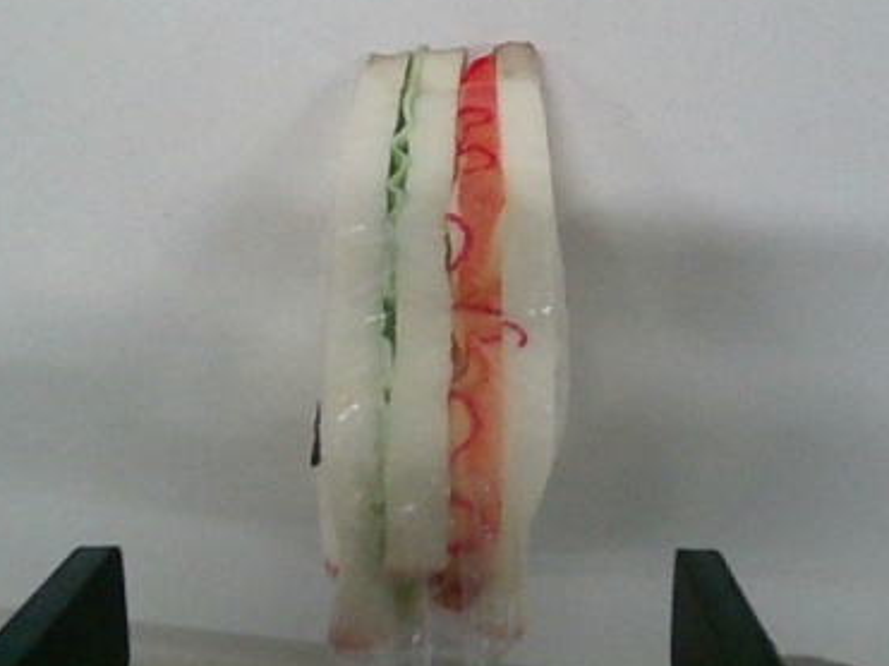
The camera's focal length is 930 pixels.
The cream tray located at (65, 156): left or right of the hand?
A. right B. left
B
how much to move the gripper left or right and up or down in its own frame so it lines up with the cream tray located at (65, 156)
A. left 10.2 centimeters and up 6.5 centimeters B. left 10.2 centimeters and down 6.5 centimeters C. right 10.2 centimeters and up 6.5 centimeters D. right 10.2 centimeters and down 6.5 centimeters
A
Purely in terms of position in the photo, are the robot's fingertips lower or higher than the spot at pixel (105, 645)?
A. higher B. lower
A
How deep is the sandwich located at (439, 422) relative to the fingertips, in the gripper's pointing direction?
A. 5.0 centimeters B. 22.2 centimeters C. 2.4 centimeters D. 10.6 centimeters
C
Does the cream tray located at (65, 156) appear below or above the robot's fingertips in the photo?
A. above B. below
A
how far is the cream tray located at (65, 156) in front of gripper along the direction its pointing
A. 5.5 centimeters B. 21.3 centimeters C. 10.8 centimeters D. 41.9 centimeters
C
